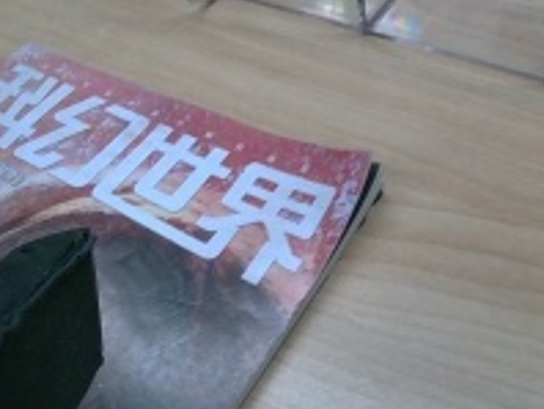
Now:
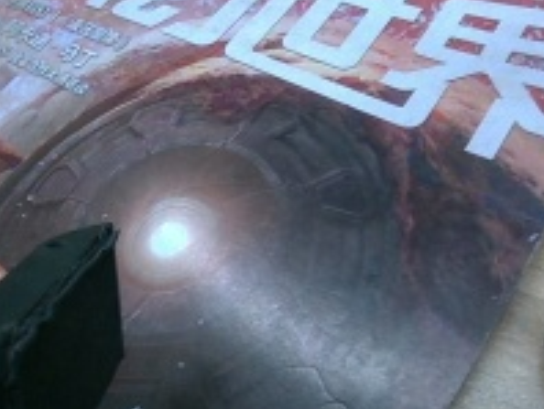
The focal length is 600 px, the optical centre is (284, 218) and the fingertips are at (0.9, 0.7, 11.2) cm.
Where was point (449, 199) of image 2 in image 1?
[224, 312]
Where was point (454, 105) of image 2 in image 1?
[240, 244]
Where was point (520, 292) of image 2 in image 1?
[265, 377]
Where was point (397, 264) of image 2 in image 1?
[184, 357]
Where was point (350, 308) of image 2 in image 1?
[149, 385]
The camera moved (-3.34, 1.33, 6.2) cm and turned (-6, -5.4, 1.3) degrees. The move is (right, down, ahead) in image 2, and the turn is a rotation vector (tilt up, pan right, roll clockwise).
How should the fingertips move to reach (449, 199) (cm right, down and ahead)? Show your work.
Same point in image 1: (224, 312)
Lens distortion: small
Without the rotation = (224, 312) rotated by (6, 5.4, -1.3) degrees = (283, 249)
Disparity in x = 283 - 449 = -166 px
Pixels from centre = 283 - 284 = -1 px
Depth = (focal length * move right - pixels from centre * move ahead) / disparity = (600 * (-3.34) - (-1) * 6.2) / (-166) = (-2004 - (-6.2)) / (-166) = -1997.8 / (-166) = 12.0 cm
Right of the camera = (x - centre x) * depth / focal length = (449 - 284) * 12.0 / 600 = 3.3 cm
Down from the camera = (y - centre y) * depth / focal length = (199 - 218) * 12.0 / 600 = -0.4 cm
Offset = (right, down, depth) - fingertips = (3.3, -0.4, 12.0) - (0.9, 0.7, 11.2) = (2.4, -1.1, 0.8) cm
If I closed now, would that point be between the fingertips? maybe
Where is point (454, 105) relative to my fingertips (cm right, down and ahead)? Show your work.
Same point in image 1: (240, 244)
Lens distortion: small
Without the rotation = (240, 244) rotated by (6, 5.4, -1.3) degrees = (297, 181)
Disparity in x = 297 - 454 = -157 px
Pixels from centre = 297 - 284 = 13 px
Depth = (focal length * move right - pixels from centre * move ahead) / disparity = (600 * (-3.34) - 13 * 6.2) / (-157) = (-2004 - 80.6) / (-157) = -2084.6 / (-157) = 13.3 cm
Right of the camera = (x - centre x) * depth / focal length = (454 - 284) * 13.3 / 600 = 3.8 cm
Down from the camera = (y - centre y) * depth / focal length = (105 - 218) * 13.3 / 600 = -2.5 cm
Offset = (right, down, depth) - fingertips = (3.8, -2.5, 13.3) - (0.9, 0.7, 11.2) = (2.9, -3.2, 2.1) cm
If I closed now, would that point be between the fingertips? no
